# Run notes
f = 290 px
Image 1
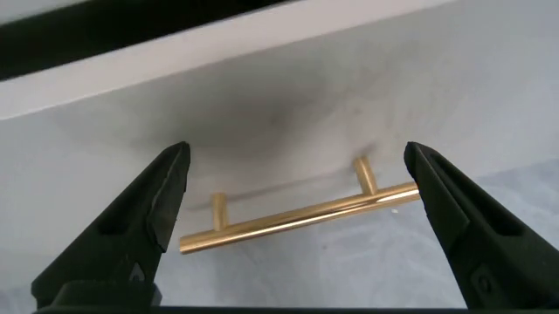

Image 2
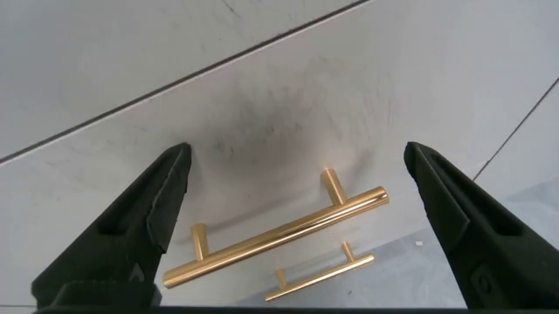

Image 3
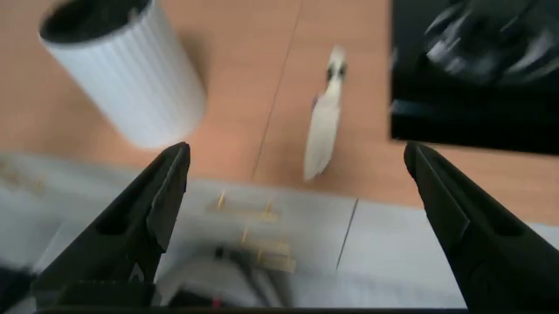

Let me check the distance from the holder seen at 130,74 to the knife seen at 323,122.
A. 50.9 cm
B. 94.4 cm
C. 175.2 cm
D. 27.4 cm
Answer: D. 27.4 cm
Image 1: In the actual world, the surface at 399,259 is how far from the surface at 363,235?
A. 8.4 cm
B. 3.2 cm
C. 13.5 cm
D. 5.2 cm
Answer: A. 8.4 cm
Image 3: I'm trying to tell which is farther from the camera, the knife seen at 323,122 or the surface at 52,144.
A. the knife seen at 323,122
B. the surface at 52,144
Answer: B. the surface at 52,144
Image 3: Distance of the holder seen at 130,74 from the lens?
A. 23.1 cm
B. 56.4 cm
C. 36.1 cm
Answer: C. 36.1 cm
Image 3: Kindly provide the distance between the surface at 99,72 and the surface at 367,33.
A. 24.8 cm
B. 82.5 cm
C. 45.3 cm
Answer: C. 45.3 cm
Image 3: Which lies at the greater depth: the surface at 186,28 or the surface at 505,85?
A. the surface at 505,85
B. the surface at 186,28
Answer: B. the surface at 186,28
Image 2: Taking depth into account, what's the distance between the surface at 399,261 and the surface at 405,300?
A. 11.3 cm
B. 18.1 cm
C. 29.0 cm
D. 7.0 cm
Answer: D. 7.0 cm
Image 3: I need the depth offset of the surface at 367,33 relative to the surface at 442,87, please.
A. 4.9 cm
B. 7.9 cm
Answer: B. 7.9 cm
